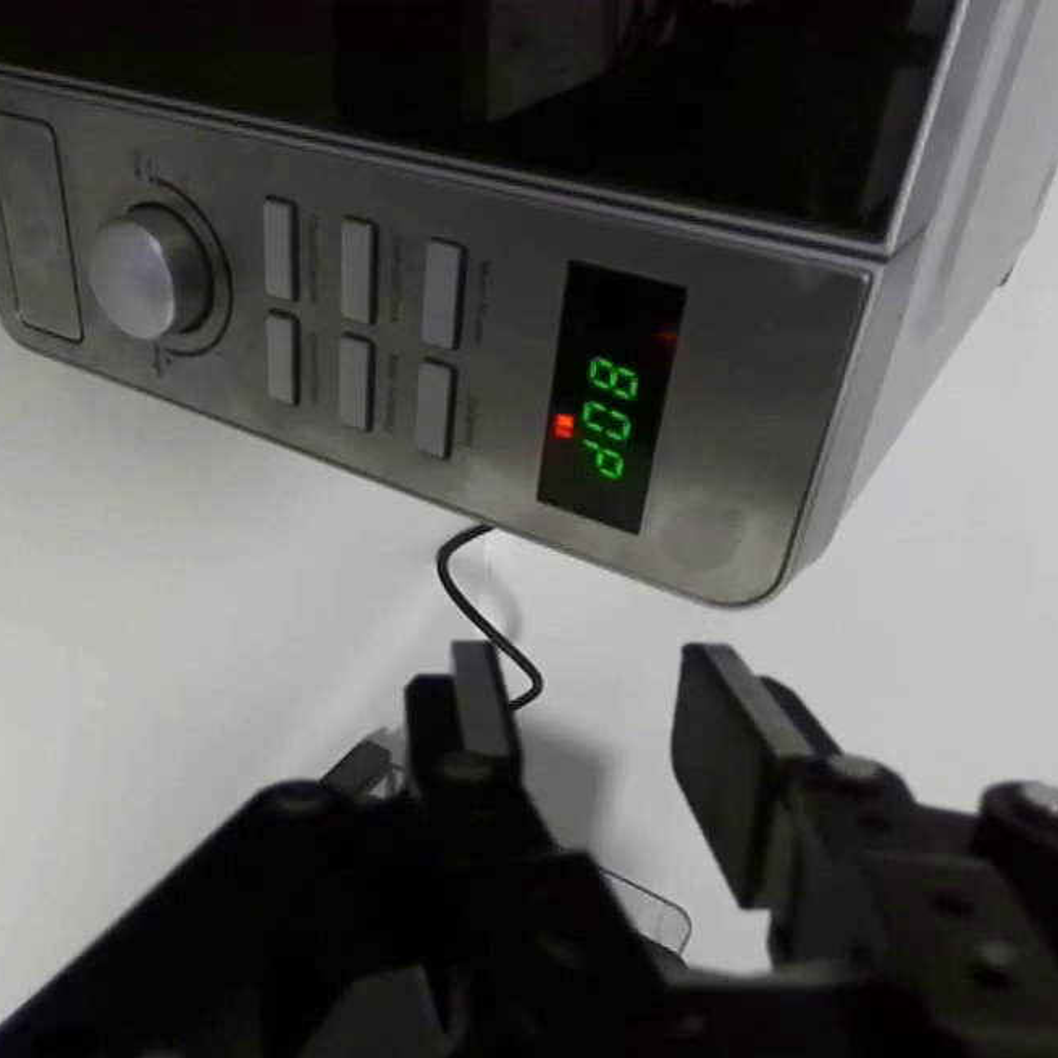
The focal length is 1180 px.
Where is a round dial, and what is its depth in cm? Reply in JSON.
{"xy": [151, 270], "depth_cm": 27.5}
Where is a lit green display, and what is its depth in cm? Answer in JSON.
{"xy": [611, 398], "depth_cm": 23.1}
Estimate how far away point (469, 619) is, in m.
0.793
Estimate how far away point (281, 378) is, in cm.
28.1
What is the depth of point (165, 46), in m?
0.255
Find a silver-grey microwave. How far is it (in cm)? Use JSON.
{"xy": [748, 404], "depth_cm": 21.3}
